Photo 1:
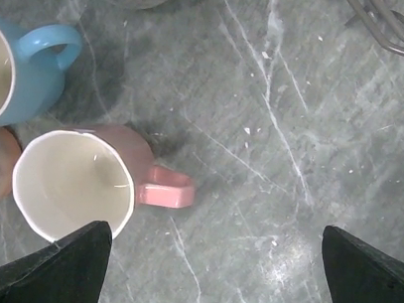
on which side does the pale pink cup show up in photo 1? Left.
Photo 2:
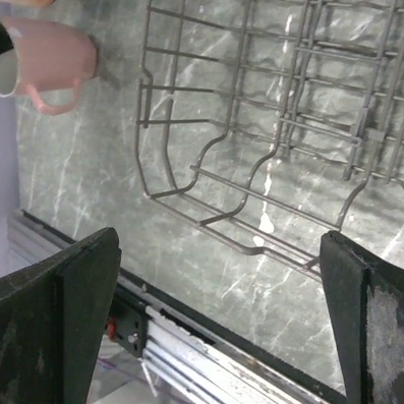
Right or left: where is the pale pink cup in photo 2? Left.
